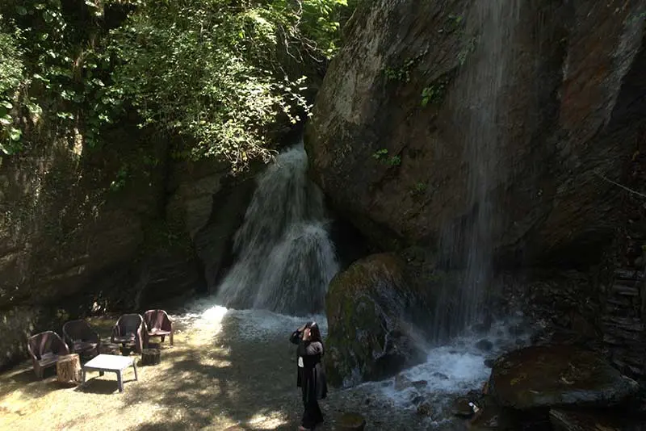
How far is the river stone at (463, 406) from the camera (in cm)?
624.0
